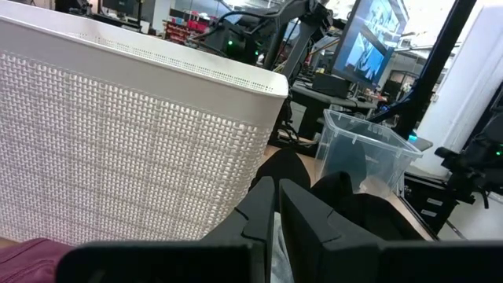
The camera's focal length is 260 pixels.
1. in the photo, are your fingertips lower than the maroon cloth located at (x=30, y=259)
no
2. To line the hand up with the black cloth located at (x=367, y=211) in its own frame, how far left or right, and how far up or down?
right 184 mm; down 202 mm
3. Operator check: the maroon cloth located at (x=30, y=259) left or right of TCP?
left
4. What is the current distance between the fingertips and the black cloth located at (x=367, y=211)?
around 386 mm
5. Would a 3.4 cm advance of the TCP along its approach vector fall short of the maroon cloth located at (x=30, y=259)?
yes
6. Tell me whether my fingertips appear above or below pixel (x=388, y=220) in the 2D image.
above
